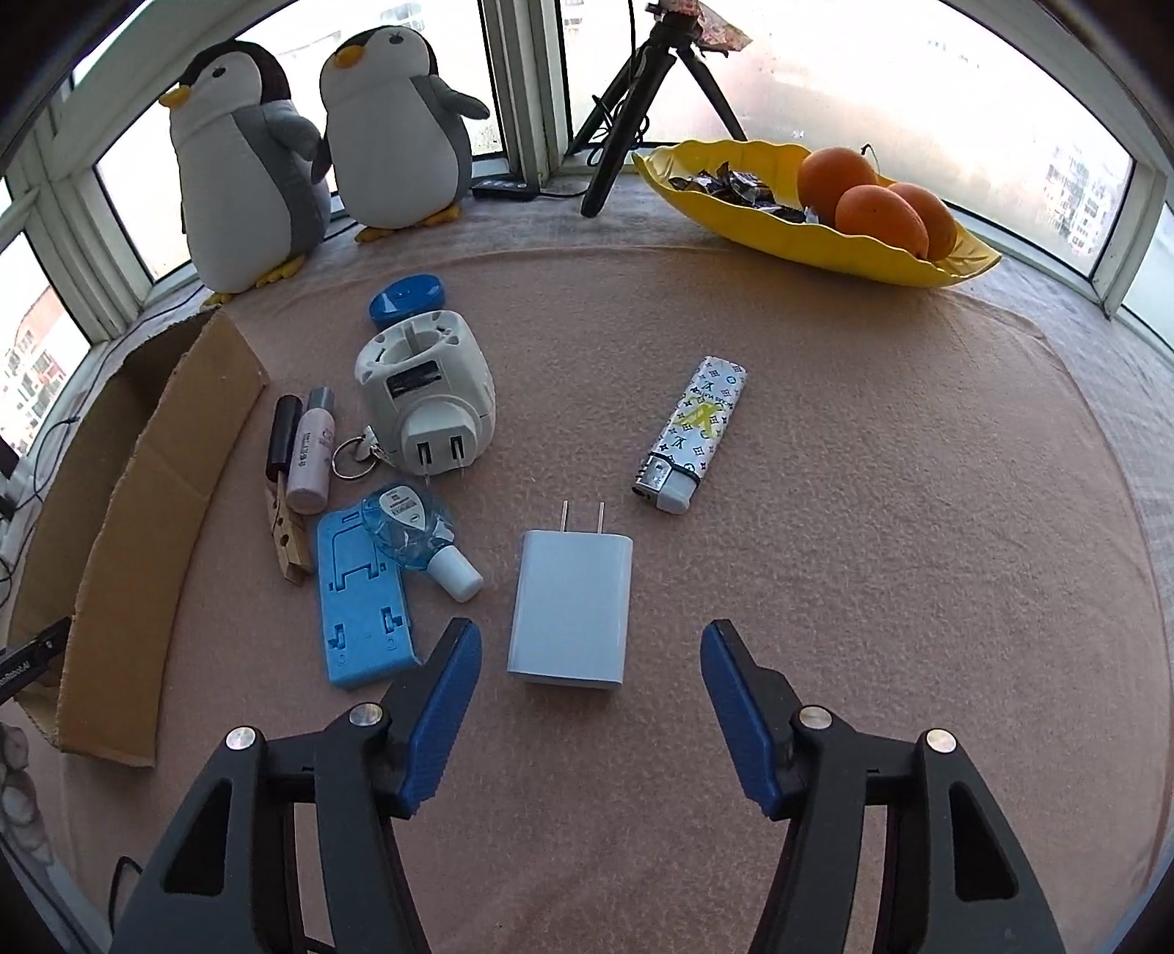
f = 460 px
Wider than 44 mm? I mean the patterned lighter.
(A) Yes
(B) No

B

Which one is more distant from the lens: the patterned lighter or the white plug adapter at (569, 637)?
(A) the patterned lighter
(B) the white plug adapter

A

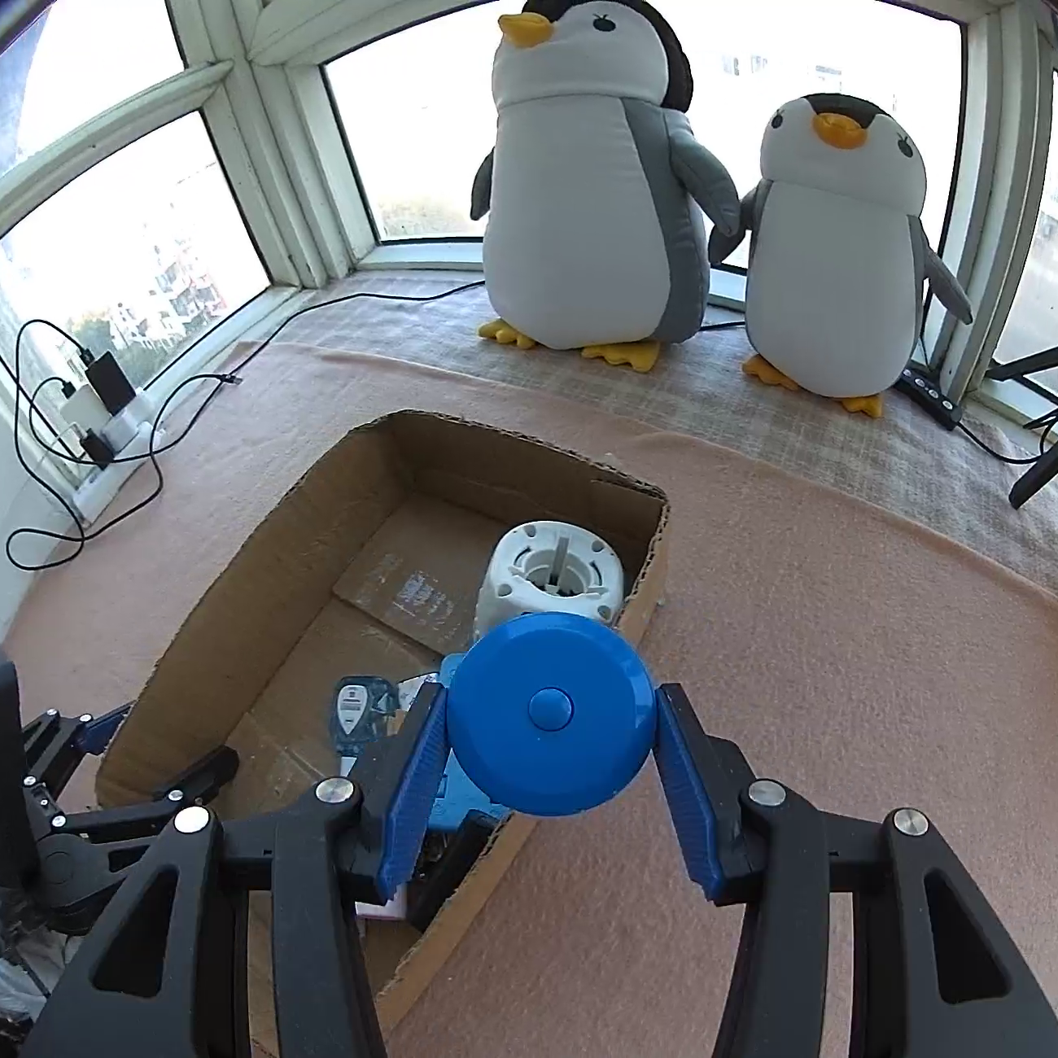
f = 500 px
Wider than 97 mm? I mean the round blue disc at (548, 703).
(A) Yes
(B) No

B

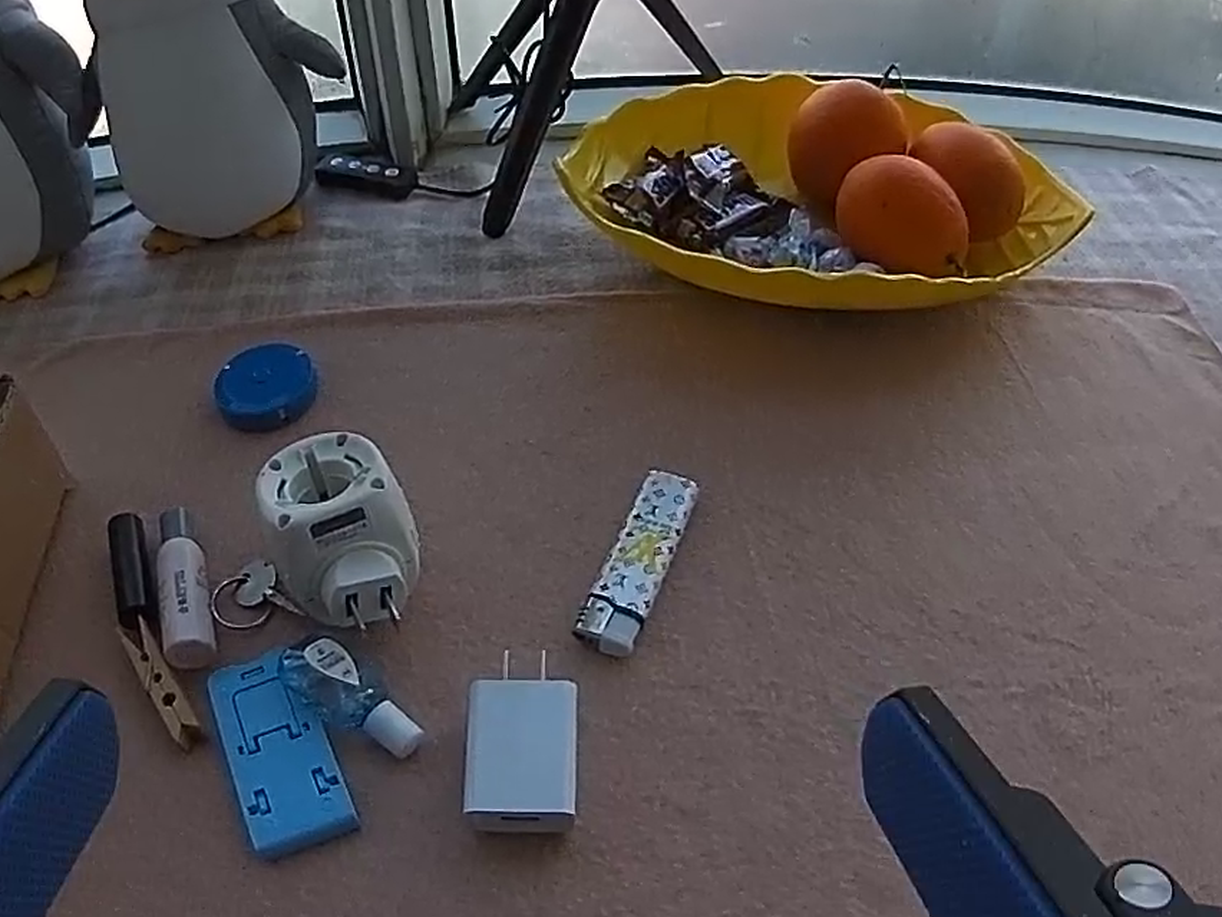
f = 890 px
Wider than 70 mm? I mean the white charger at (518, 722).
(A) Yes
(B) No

B

